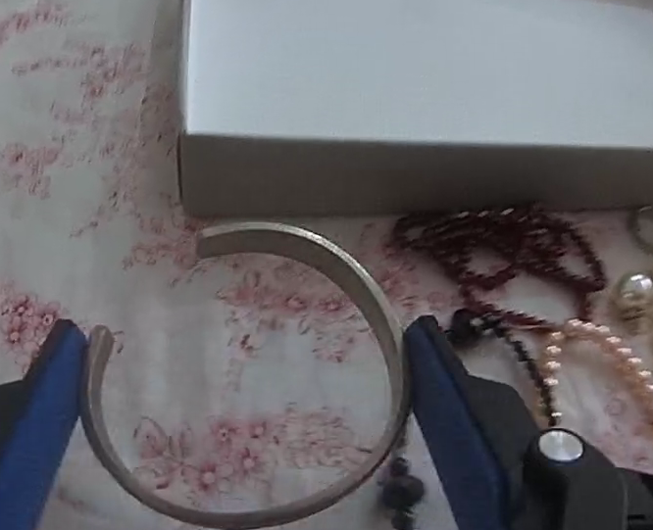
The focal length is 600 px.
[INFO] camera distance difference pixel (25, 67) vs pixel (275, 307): 5.1 cm
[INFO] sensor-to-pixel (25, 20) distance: 24.7 cm
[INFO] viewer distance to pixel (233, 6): 27.0 cm
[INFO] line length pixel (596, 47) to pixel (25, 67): 29.5 cm
